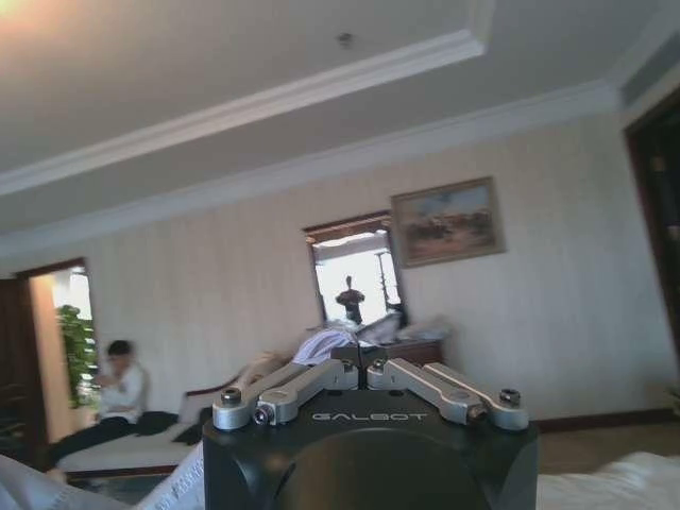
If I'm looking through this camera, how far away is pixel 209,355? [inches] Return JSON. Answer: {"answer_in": 151.1}
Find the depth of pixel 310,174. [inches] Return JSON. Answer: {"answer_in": 143.8}
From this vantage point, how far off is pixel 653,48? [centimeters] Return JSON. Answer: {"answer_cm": 246.9}
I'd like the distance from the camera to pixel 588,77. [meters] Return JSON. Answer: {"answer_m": 2.992}
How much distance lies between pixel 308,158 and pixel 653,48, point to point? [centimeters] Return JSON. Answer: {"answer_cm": 247.0}
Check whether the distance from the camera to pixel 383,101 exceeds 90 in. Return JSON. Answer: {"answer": true}
